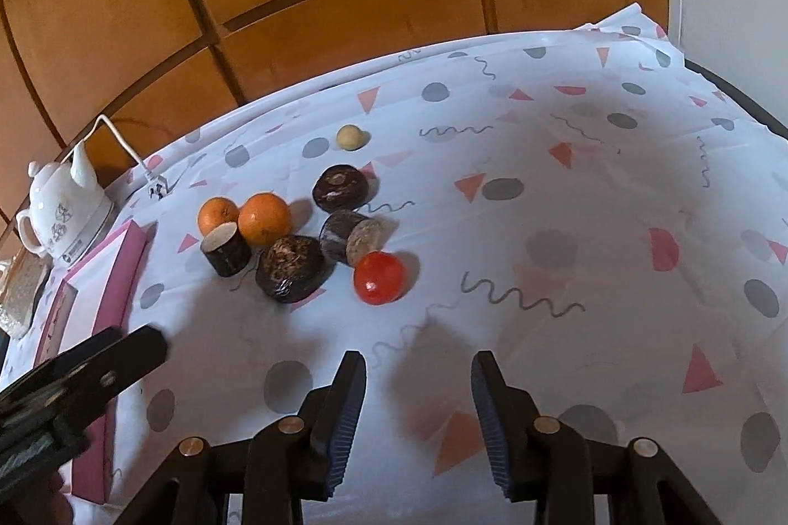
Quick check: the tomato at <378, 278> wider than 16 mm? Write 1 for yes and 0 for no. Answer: 1
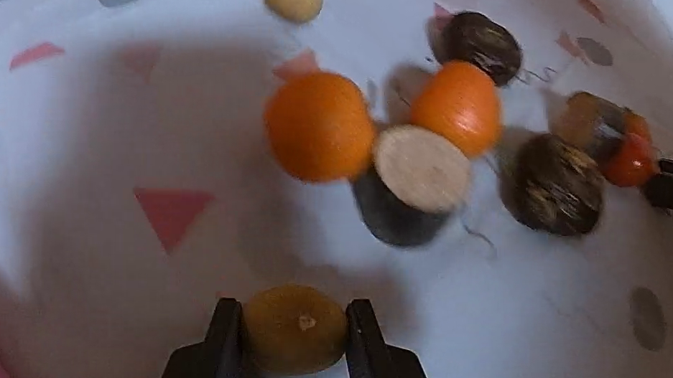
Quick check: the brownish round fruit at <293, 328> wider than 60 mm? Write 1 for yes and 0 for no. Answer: 0
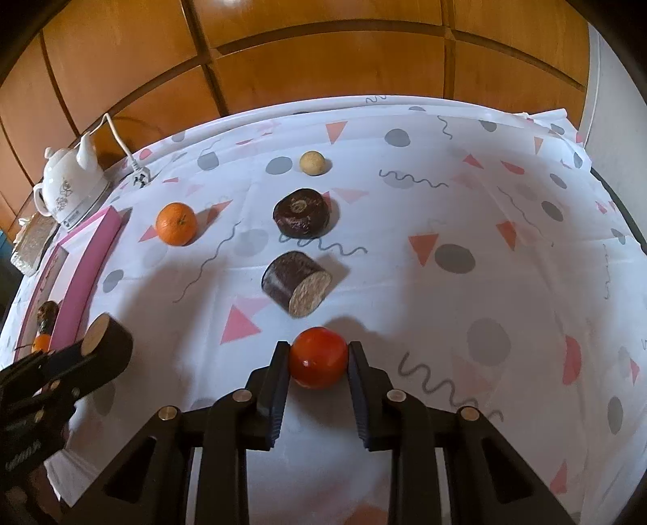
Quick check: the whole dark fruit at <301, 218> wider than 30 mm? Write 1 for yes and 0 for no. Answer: 1
